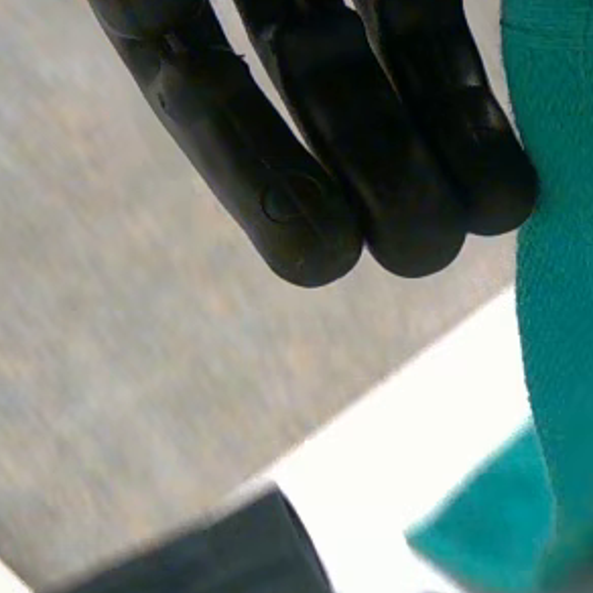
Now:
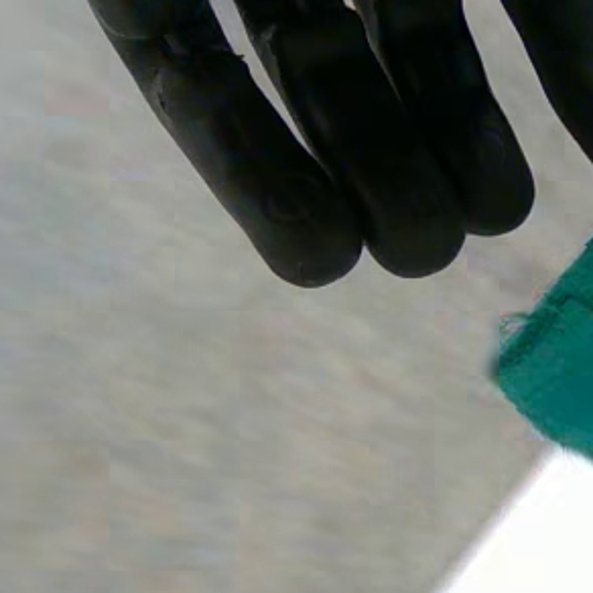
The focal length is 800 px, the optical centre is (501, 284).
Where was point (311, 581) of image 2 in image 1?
[330, 310]
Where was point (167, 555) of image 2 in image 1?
[220, 256]
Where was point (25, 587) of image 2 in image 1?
[107, 250]
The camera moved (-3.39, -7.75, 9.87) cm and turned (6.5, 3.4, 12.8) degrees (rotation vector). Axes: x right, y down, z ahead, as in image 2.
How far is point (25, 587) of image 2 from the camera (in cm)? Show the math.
In image 1: (107, 250)
Lens distortion: too large to triangulate
Depth ≈ 50.0 cm
